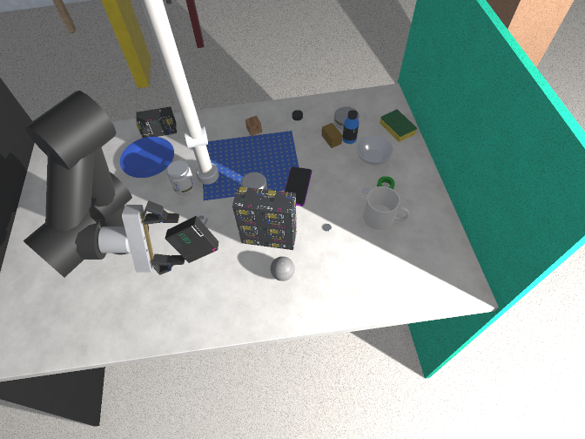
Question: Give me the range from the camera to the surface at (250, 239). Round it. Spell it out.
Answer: one hundred seventeen centimetres

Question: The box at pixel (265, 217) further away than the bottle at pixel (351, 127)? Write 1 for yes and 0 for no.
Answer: 0

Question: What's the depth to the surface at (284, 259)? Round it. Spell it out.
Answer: one hundred ten centimetres

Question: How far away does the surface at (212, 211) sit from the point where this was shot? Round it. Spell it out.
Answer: one hundred twenty-six centimetres

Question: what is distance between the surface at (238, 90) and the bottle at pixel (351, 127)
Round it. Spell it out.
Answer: one hundred sixty-one centimetres

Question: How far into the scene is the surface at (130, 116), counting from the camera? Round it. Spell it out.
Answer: two hundred sixty-three centimetres

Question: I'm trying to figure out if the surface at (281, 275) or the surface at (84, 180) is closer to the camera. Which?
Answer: the surface at (84, 180)

